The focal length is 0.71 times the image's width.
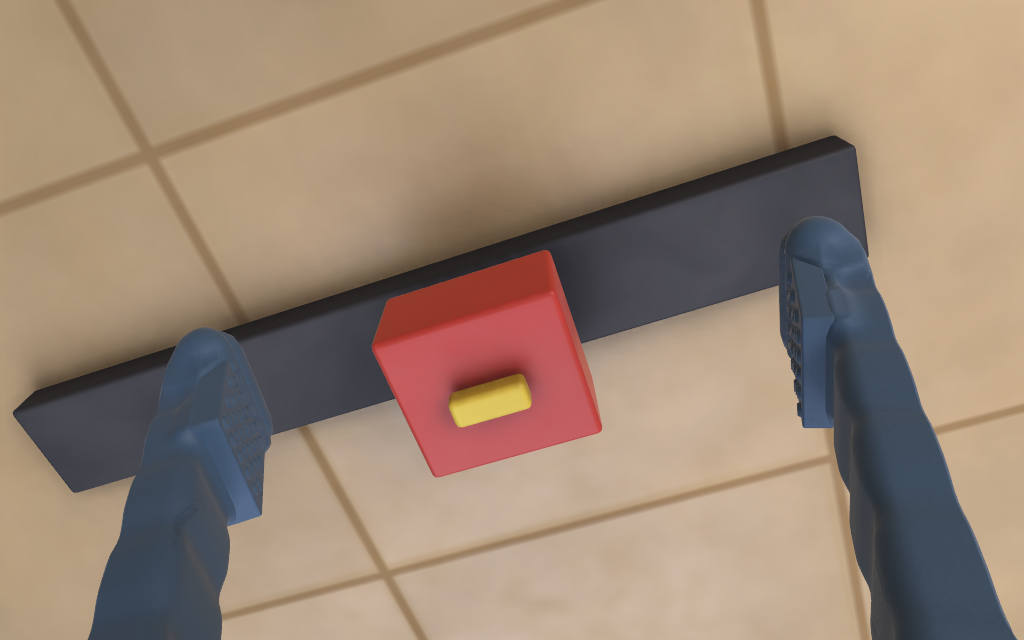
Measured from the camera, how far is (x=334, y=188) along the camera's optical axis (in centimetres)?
27.5

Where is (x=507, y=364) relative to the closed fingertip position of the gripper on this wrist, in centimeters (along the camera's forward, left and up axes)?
(5.1, 0.1, -1.1)

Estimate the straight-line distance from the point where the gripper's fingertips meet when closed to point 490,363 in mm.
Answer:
53

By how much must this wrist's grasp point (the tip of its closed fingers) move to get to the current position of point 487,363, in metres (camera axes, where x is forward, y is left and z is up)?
(0.051, 0.007, -0.011)

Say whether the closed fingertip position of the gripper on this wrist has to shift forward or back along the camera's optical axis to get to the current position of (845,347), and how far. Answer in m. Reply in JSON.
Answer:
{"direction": "back", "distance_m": 0.050}

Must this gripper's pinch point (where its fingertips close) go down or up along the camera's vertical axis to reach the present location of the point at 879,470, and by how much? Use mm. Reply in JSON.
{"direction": "down", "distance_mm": 18}

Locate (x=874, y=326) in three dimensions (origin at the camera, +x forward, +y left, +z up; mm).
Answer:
(129, -64, -1)

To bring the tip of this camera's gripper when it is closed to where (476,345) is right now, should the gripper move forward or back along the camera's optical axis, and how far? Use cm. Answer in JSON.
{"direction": "forward", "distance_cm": 4.8}

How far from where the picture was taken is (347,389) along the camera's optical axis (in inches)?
11.54

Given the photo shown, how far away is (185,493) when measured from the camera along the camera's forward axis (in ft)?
0.414

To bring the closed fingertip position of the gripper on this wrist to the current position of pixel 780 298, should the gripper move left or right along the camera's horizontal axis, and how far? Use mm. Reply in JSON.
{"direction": "right", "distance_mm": 61}

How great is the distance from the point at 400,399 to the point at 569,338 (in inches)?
2.26

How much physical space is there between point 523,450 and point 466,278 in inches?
2.38

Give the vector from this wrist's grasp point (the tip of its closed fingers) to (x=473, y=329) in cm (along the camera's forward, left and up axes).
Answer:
(4.6, 1.1, 0.0)

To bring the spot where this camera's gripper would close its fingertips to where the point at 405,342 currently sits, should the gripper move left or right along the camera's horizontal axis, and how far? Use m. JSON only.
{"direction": "left", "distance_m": 0.032}

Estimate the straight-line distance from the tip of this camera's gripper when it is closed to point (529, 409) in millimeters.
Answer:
65

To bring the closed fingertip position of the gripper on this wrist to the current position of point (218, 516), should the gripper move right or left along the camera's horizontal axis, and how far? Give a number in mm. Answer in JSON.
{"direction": "left", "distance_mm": 55}

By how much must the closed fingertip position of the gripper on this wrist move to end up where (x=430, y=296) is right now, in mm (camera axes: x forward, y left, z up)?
(67, 27, 10)

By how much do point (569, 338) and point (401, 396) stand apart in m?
0.057

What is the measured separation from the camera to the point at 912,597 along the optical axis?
81 millimetres
